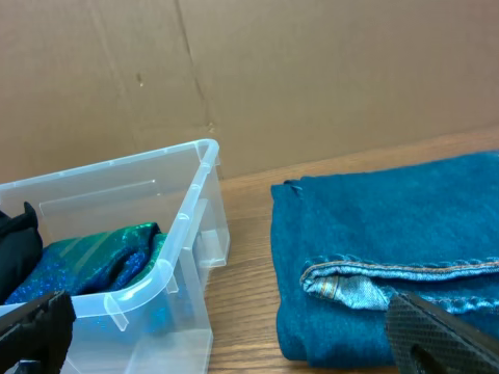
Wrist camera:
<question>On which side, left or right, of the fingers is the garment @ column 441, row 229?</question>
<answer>Right.</answer>
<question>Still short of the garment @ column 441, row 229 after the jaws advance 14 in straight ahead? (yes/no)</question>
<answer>No.</answer>
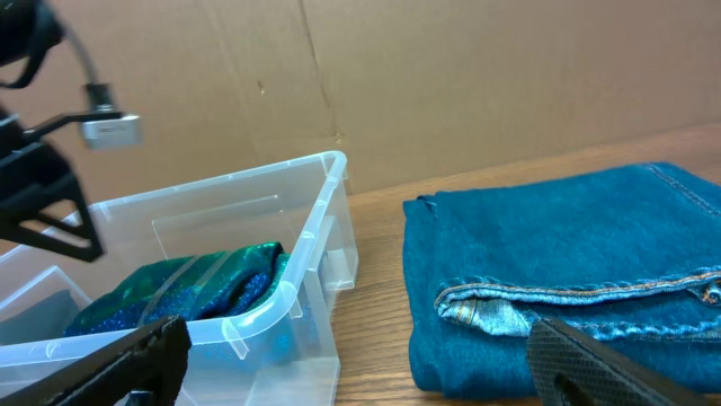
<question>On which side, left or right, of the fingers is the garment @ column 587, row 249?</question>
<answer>Right.</answer>
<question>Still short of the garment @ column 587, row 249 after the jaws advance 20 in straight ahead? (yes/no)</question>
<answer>No.</answer>
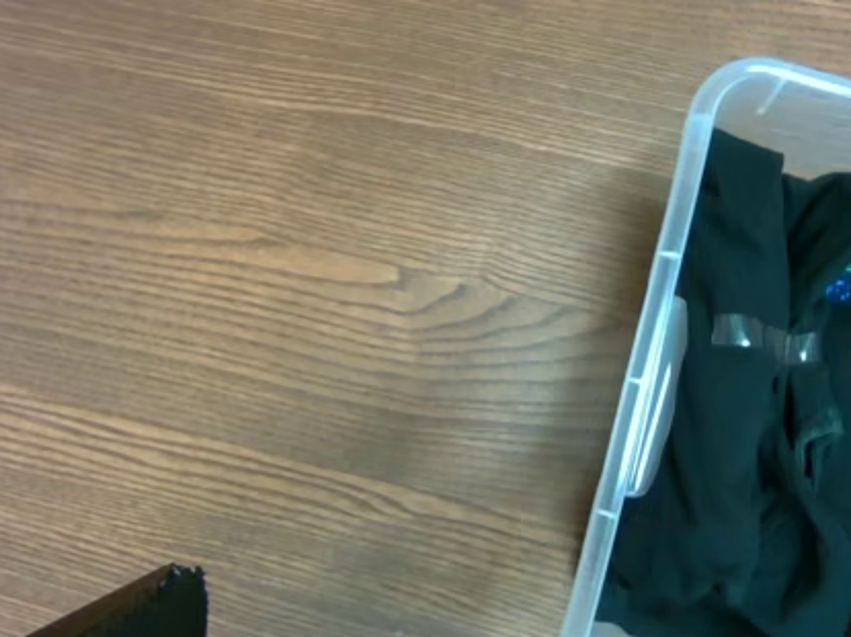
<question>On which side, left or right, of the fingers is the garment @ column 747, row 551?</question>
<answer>Right.</answer>
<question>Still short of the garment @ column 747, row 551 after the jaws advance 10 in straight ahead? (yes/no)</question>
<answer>No.</answer>
